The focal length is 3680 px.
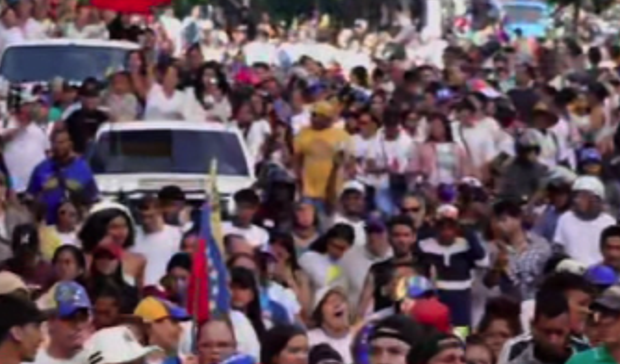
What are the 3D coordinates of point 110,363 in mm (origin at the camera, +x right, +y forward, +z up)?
(-595, 10958, -539)

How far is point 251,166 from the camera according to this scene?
102 feet

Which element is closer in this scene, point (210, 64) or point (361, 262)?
point (361, 262)

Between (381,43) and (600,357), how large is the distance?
63.6m

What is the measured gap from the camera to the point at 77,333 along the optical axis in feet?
46.7

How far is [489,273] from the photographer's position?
22823 millimetres

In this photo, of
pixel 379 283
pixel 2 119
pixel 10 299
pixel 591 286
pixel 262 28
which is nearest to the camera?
pixel 10 299

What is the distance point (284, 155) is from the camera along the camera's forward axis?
33.3 meters

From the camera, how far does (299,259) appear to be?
22938 millimetres

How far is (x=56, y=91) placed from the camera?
121ft

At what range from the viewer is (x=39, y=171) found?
29.3 metres

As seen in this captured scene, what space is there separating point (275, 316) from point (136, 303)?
7.40ft

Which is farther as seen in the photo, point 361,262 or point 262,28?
point 262,28

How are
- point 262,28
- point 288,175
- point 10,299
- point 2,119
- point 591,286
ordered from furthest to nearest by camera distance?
point 262,28 > point 2,119 > point 288,175 > point 591,286 > point 10,299

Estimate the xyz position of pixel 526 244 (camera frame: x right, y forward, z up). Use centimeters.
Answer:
(138, 2349, -40)

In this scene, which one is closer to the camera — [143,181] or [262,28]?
[143,181]

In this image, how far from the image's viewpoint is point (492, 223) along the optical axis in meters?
23.7

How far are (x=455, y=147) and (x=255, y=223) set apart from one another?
7458mm

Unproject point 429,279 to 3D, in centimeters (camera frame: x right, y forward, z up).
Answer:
(70, 2163, -57)

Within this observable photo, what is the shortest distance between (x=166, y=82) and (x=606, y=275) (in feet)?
59.2

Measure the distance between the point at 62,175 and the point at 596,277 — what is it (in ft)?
37.5

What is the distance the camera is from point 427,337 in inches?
503

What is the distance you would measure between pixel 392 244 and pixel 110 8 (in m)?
27.0
